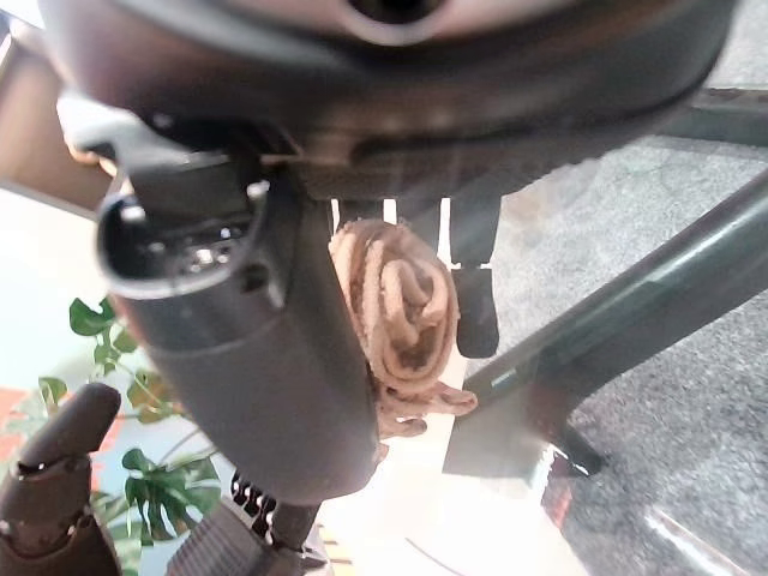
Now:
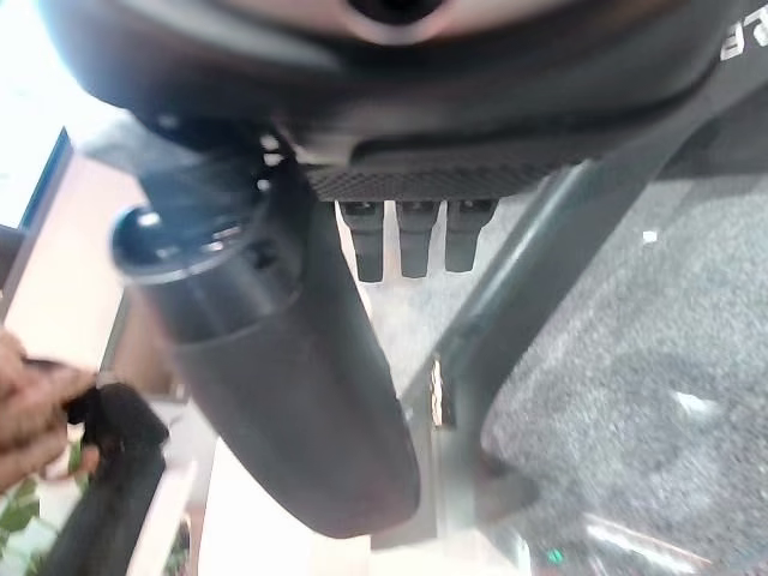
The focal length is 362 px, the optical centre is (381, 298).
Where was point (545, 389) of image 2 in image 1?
[647, 373]
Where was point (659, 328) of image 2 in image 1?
out of view
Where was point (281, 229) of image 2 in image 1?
on the gripper
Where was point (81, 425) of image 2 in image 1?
hidden
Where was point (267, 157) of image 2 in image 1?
on the gripper
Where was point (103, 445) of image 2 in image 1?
hidden
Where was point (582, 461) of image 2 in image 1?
[663, 455]
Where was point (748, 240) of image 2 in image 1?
out of view
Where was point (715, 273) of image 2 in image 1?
out of view
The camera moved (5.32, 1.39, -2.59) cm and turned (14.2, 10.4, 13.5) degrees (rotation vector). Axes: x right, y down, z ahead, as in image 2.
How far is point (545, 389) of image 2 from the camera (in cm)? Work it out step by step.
Same point in image 1: (647, 373)
Lens distortion: small
Corrected for the turn = (647, 373) rotated by (-14.2, -10.4, -13.5) degrees = (588, 402)
Parallax in x = 588 - 545 = 43 px
Pixels from centre = 588 - 381 = 207 px
Depth = (focal length · move right - pixels from centre · move ahead) / parallax = (362 · 5.32 - 207 · (-2.59)) / 43 = (1925.84 - (-536.13)) / 43 = 2461.97 / 43 = 57.3 cm
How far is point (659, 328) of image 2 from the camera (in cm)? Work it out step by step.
Same point in image 1: out of view, so can't triangulate
Depth by eye ≈ 49.1 cm
